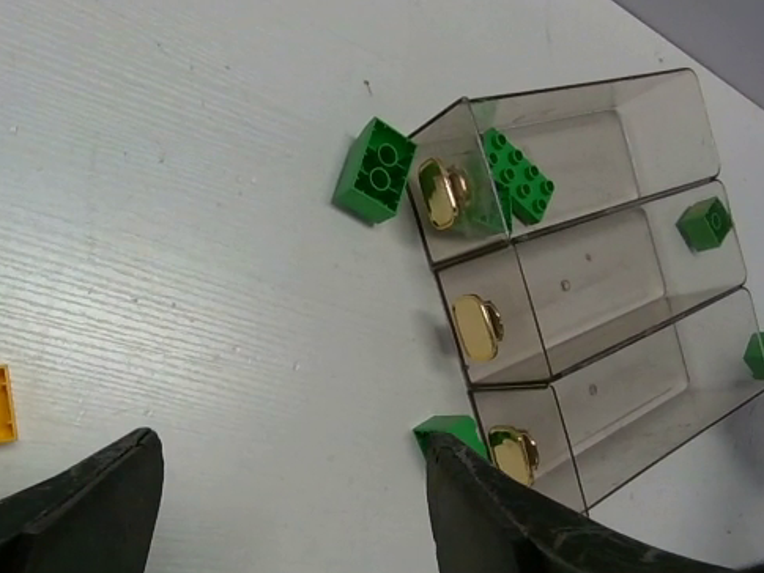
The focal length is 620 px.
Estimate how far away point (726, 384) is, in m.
0.469
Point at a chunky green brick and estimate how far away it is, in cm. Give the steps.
Position in the image: (377, 166)
Endpoints: (360, 218), (392, 129)
Apparent size = sqrt((392 - 360)^2 + (218 - 129)^2) = 95 px
True size: about 5.4 cm
Depth = focal length * true size / apparent size = 620 * 5.4 / 95 = 35.2 cm
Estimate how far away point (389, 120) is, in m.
0.378
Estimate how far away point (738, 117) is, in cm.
55.9
